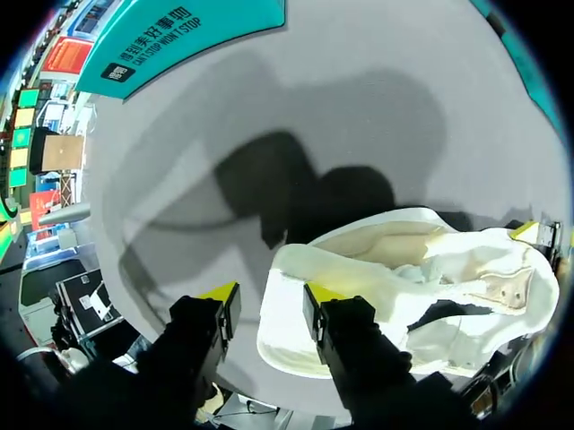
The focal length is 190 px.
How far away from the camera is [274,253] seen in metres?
0.181

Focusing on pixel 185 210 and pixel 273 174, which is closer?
pixel 273 174

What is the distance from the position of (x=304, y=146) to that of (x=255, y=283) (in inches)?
5.76

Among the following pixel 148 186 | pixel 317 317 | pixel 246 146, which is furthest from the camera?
pixel 148 186

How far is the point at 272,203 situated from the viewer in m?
0.174

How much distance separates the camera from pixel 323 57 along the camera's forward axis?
135 mm

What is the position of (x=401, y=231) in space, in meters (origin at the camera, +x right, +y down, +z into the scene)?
(0.099, 0.014, 0.133)

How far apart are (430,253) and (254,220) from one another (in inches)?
6.56

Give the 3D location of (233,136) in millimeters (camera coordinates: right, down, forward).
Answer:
(-48, -79, 177)

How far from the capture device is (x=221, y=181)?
0.189m

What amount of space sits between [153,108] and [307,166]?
0.260 meters

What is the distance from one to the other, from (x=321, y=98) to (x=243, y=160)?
0.312 ft

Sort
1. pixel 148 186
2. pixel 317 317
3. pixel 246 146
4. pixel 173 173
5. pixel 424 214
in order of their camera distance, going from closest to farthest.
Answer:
pixel 317 317
pixel 424 214
pixel 246 146
pixel 173 173
pixel 148 186

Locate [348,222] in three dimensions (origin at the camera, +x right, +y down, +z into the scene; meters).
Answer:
(0.057, 0.007, 0.155)

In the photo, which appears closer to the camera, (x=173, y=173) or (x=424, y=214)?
(x=424, y=214)

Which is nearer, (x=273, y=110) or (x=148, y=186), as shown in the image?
(x=273, y=110)

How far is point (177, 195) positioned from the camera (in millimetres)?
213

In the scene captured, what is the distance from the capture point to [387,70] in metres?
0.118

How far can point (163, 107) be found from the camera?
0.206 metres

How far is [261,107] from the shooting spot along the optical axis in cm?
16.3

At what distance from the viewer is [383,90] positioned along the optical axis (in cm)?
12.5

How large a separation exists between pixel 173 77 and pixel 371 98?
269 millimetres

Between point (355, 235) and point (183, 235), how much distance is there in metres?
0.199
